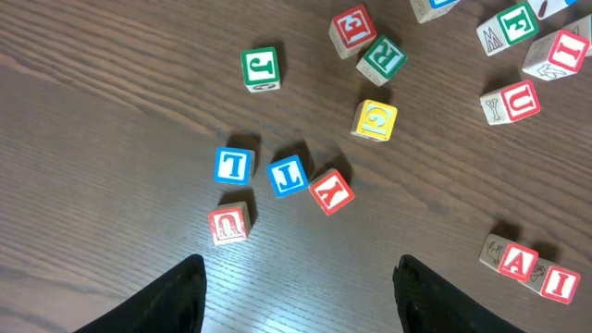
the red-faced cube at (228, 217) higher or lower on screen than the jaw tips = higher
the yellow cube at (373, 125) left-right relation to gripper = right
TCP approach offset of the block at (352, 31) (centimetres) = 21.0
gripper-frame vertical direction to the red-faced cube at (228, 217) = down
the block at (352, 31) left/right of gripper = right
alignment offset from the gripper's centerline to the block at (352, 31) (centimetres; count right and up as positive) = [4.7, 6.3]
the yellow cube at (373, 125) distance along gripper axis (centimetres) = 18.0
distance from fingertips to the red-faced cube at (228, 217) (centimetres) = 18.1
